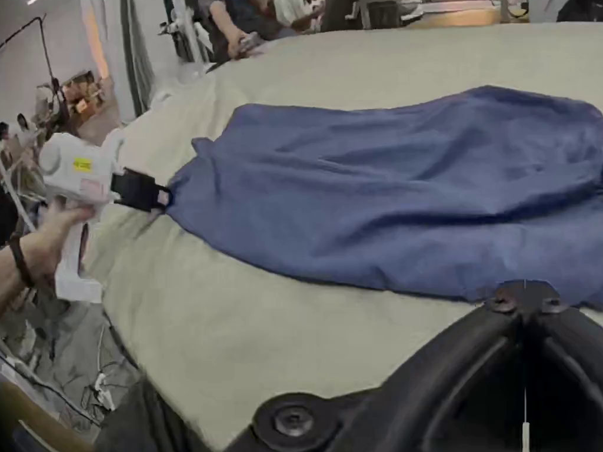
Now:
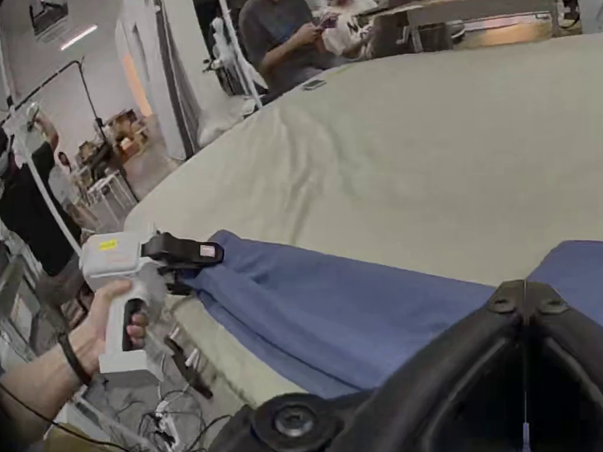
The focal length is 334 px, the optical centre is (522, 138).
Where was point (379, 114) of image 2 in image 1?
[300, 88]
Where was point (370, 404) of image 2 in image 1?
on the gripper
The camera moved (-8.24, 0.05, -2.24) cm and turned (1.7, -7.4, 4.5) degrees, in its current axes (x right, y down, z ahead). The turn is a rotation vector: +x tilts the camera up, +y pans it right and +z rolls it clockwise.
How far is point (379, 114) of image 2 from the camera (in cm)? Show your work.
In image 1: (300, 88)
Lens distortion: too large to triangulate
Depth ≈ 67.8 cm
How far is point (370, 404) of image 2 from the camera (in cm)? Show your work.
In image 1: it moves with the camera, so can't triangulate
Depth ≈ 4.8 cm
